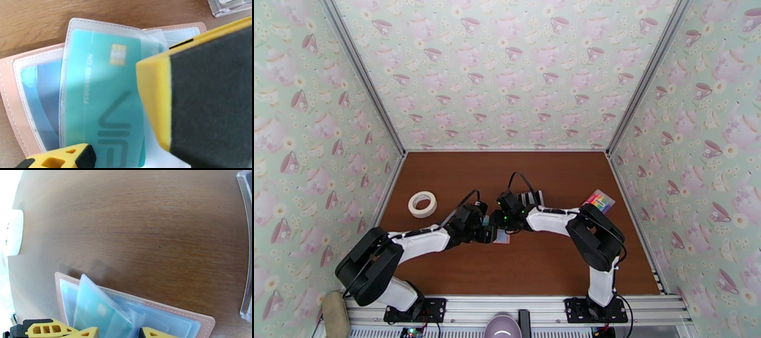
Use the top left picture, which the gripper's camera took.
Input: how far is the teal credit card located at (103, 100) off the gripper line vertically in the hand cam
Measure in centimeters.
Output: up by 2.4 cm
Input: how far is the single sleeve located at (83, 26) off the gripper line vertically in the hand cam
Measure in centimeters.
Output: up by 6.2 cm
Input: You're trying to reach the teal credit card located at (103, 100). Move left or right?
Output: left
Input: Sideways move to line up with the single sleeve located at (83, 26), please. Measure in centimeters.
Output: left by 3.8 cm
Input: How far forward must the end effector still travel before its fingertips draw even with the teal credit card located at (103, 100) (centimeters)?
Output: around 1.7 cm
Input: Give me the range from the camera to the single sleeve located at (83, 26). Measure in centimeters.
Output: around 9.3 cm
